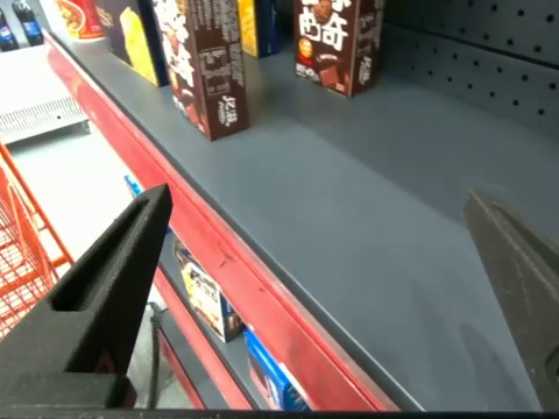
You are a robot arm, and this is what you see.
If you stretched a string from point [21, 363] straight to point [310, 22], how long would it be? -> 45.1 centimeters
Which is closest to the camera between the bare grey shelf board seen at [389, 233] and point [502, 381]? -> Point [502, 381]
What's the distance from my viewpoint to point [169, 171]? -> 37.7 centimeters
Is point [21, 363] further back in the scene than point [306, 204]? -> Nope
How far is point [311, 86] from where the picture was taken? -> 45.4 centimeters
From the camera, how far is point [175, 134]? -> 40.2 centimeters
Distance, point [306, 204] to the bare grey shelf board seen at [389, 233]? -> 7.2 centimeters
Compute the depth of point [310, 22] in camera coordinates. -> 43.8 centimeters
